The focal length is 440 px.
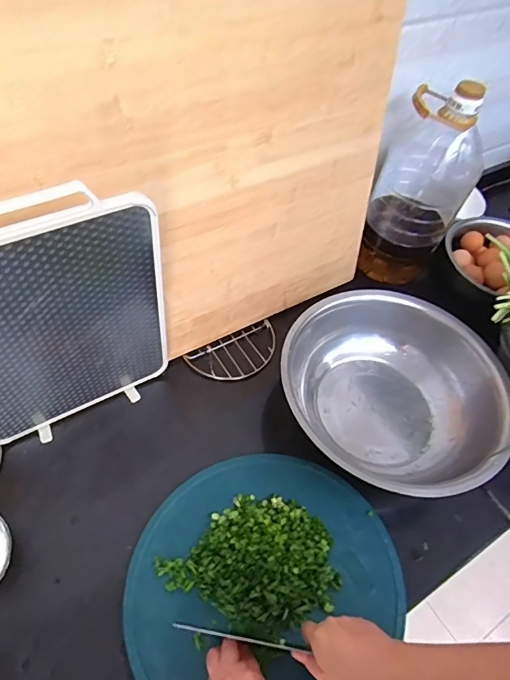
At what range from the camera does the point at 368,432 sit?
72.2 centimetres

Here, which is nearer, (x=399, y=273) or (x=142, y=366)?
(x=142, y=366)

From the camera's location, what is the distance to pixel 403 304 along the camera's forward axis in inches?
30.07

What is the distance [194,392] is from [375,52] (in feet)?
1.828

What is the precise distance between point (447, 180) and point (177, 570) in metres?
0.723

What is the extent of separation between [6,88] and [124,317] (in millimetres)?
275

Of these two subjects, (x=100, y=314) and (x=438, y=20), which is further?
(x=438, y=20)

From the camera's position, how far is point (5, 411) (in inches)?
22.74

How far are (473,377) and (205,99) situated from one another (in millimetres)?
568

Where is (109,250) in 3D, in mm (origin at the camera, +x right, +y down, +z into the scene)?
(-162, -99, 478)

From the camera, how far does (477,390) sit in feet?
2.335

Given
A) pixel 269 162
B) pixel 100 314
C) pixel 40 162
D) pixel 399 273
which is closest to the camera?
pixel 40 162

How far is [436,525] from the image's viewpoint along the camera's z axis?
64.7 cm

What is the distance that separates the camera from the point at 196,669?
1.637ft

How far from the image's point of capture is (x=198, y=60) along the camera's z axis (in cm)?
48.3

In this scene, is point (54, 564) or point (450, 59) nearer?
point (54, 564)

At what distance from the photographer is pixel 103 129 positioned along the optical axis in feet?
1.549

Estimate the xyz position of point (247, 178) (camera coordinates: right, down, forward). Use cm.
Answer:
(-1.2, -22.4, 61.6)

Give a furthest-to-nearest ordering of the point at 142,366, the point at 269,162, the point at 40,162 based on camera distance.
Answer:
the point at 142,366 → the point at 269,162 → the point at 40,162

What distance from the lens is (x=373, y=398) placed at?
764 millimetres

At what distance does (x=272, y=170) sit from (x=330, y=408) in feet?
1.261

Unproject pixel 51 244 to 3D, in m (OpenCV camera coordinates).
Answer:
(-0.204, -0.095, 0.428)

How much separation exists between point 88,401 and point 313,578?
0.413 meters
